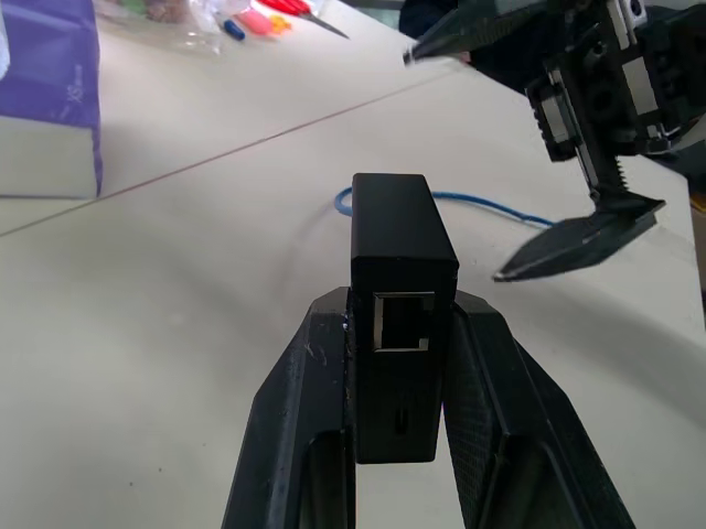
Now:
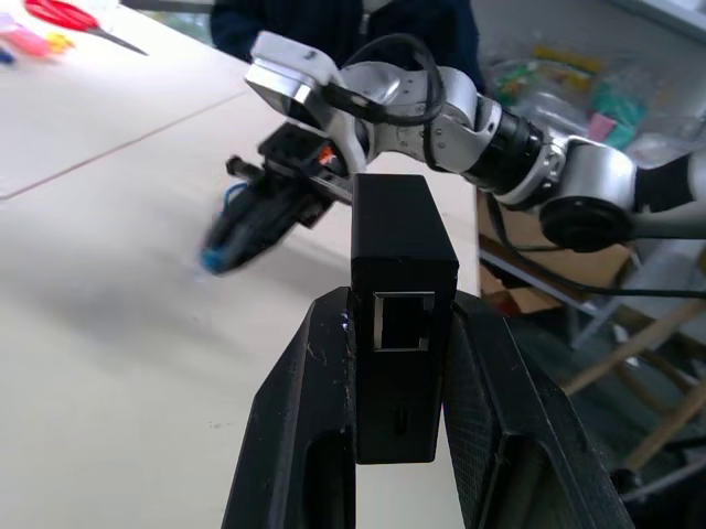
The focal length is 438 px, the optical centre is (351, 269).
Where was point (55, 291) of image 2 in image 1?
[265, 242]
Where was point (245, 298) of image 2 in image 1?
hidden
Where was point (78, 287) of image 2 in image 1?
[285, 242]
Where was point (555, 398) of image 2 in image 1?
on the gripper
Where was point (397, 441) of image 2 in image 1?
on the gripper
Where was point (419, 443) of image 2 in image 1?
on the gripper
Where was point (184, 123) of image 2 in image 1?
[381, 103]
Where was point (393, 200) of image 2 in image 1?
on the gripper
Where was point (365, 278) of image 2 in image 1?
on the gripper
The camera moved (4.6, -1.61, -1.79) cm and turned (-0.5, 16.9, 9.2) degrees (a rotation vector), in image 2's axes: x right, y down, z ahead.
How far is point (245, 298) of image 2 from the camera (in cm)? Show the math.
In image 1: hidden, so can't triangulate
Depth ≈ 29.9 cm
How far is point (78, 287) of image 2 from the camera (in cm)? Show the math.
In image 1: (285, 242)
Lens distortion: small
With the camera's turn undone = (285, 242) rotated by (0.5, -16.9, -9.2) degrees = (139, 258)
Disparity in x = 139 - 78 = 61 px
Pixels from centre = 139 - 351 = -212 px
Depth = (focal length × move right - pixels from centre × move ahead) / disparity = (438 × 4.6 - (-212) × (-1.79)) / 61 = (2014.8 - 379.48) / 61 = 1635.32 / 61 = 26.8 cm
